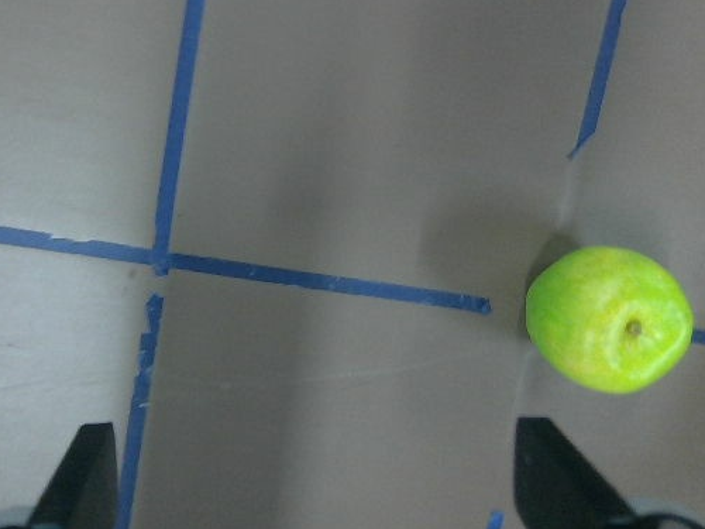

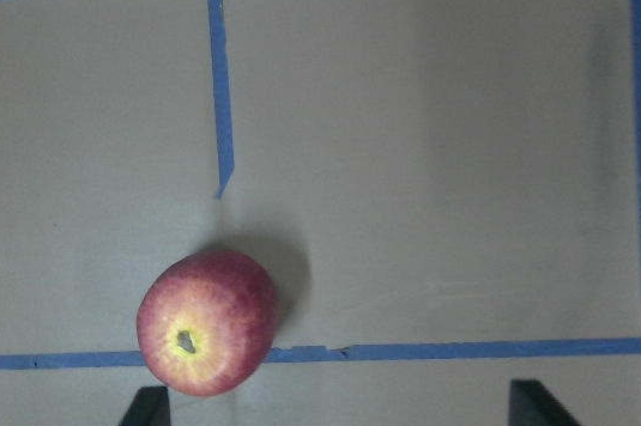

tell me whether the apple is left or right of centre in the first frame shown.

Right

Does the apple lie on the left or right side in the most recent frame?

Left

